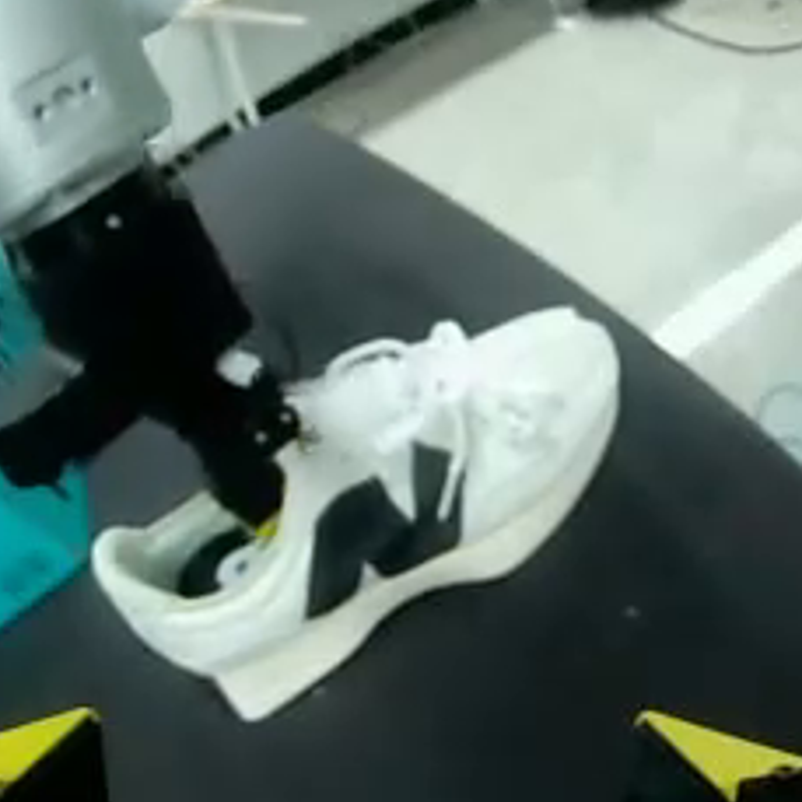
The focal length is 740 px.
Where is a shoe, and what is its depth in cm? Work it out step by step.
Pixel: (450, 450)
Opposite edges: (153, 646), (611, 341)
Span in pixels = sqrt((611 - 153)^2 + (646 - 341)^2) = 550 px
True span ≈ 27.7 cm
Depth = focal length * true span / span in pixels = 740 * 27.7 / 550 = 37.3 cm
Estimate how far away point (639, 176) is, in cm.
179.7
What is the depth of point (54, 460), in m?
0.251
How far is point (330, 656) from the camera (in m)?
0.372
